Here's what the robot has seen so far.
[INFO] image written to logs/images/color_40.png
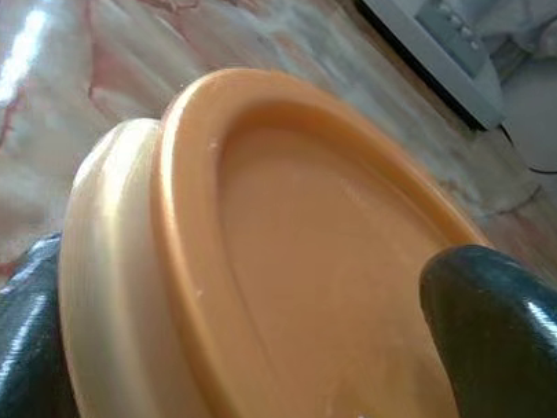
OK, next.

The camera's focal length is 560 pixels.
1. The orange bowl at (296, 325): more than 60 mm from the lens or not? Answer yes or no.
yes
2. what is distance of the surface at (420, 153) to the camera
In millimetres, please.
427 mm
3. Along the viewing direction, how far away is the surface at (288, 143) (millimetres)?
132 mm
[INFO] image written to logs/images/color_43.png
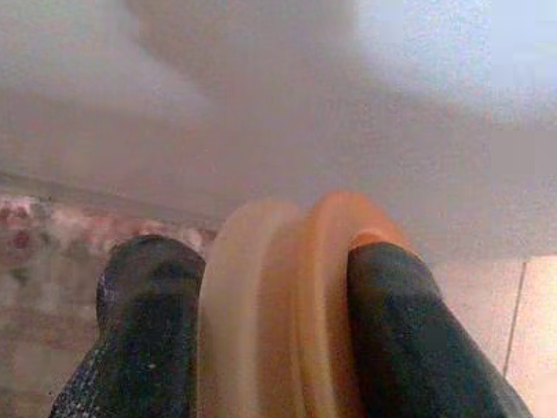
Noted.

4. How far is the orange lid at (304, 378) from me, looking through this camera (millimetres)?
65 mm
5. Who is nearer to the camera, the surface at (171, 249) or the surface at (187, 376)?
the surface at (187, 376)
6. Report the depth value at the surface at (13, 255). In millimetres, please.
627 mm
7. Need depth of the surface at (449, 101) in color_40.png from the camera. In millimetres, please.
643 mm
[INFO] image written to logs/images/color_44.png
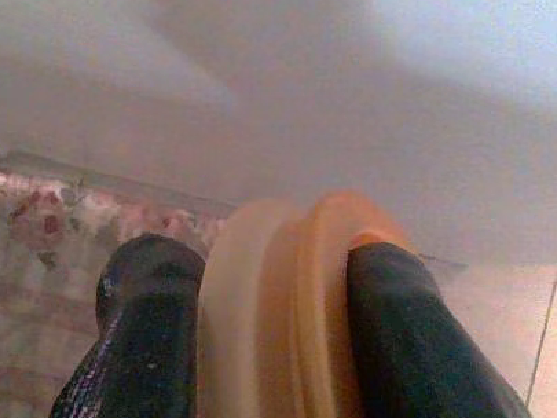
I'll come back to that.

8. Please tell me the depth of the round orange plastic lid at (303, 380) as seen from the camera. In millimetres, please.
65 mm
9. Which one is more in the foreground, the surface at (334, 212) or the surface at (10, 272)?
the surface at (334, 212)
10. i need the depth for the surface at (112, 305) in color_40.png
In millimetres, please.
65 mm
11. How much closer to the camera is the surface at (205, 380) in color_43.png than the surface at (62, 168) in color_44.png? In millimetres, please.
574 mm
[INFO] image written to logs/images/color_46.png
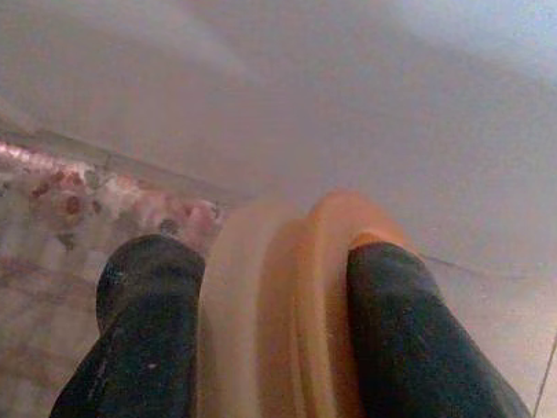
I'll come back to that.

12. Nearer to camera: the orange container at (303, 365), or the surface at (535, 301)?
the orange container at (303, 365)
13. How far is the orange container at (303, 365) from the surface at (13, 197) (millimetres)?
648 mm
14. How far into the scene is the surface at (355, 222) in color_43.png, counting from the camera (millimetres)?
95 mm
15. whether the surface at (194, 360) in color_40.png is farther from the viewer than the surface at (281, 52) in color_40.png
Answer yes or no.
no
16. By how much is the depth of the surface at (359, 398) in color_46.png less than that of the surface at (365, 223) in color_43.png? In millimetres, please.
32 mm
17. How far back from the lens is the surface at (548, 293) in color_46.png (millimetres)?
664 mm
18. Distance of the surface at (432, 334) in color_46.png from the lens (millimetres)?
63 mm
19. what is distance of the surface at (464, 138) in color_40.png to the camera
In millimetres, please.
592 mm
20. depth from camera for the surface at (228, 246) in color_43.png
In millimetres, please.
85 mm
